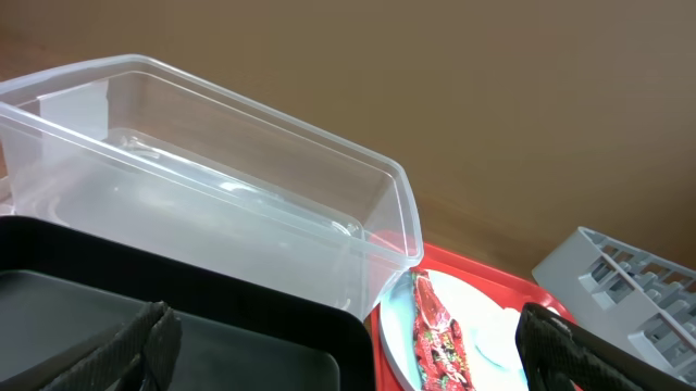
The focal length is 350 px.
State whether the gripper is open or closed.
The gripper is open, with its two fingers set wide apart.
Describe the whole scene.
A clear, empty plastic container stands behind a black tray on the left. To the right, a white plate with a red patterned wrapper on it rests on something red, next to a grey slotted rack. The background is plain brown, and two dark gripper fingers reach in from the bottom edge.
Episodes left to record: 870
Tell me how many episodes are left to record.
There are 870 episodes left to record.
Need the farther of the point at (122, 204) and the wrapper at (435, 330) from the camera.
wrapper at (435, 330)
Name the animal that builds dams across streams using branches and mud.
The beaver builds dams from branches and mud.
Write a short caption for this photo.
A clear plastic container and a black tray sit near a white plate holding a red wrapper.
